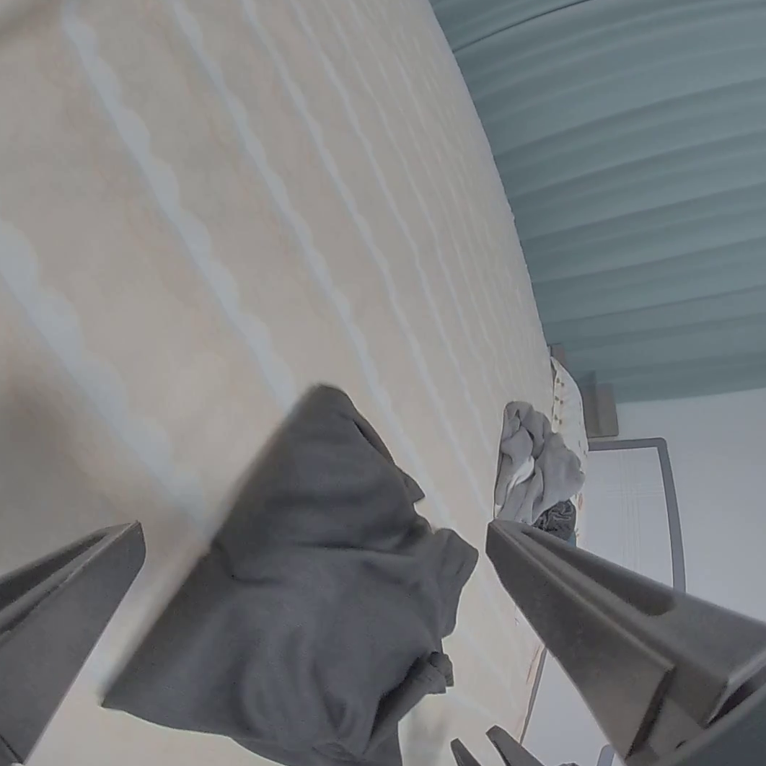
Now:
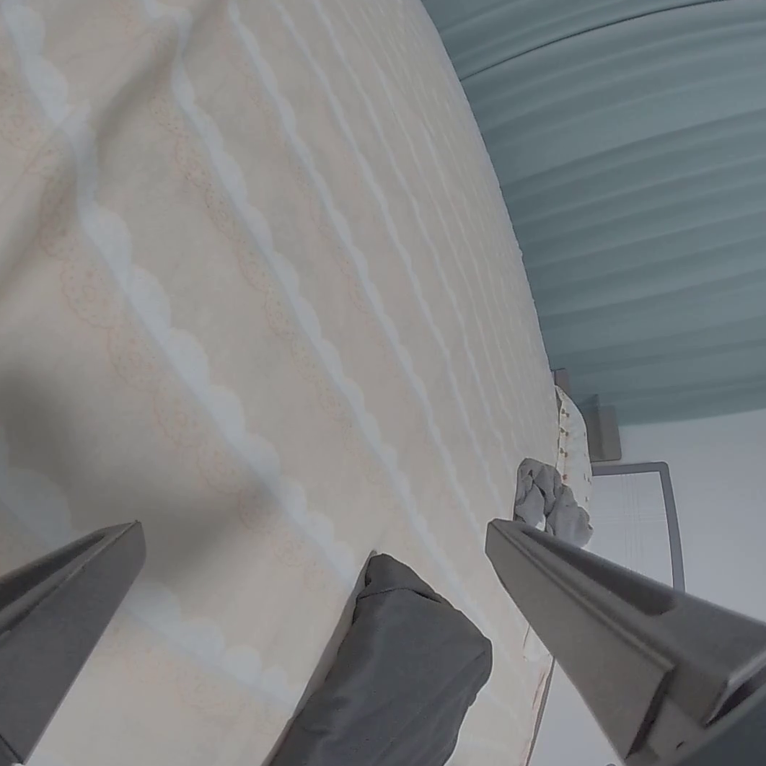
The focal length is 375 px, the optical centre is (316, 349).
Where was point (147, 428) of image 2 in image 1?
[80, 164]
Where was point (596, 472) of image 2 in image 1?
[592, 445]
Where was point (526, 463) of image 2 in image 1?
[513, 404]
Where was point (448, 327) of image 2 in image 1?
[417, 226]
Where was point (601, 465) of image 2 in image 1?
[598, 441]
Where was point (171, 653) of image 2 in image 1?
[55, 382]
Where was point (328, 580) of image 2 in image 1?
[258, 394]
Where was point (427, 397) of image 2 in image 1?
[388, 273]
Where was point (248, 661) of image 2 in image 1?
[148, 440]
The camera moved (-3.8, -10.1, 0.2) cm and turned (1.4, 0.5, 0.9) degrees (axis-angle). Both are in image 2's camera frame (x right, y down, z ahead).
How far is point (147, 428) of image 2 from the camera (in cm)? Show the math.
In image 1: (80, 164)
Lens distortion: too large to triangulate
Depth by eye ≈ 12.9 cm
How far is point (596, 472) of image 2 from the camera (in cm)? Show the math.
In image 1: (592, 445)
Lens distortion: too large to triangulate
Depth by eye ≈ 136.2 cm
